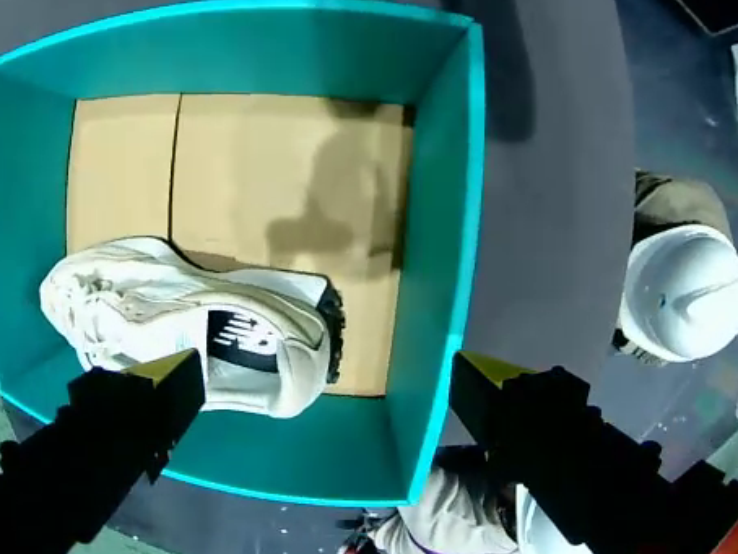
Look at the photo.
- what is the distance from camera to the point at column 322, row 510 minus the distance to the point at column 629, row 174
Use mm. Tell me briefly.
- Something like 52 mm.
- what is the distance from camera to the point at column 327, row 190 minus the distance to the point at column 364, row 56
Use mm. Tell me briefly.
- Something like 99 mm.
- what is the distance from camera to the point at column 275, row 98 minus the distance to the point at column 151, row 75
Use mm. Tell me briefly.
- Something like 59 mm.
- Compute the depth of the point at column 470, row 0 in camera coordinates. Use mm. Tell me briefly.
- Roughly 255 mm from the viewpoint.
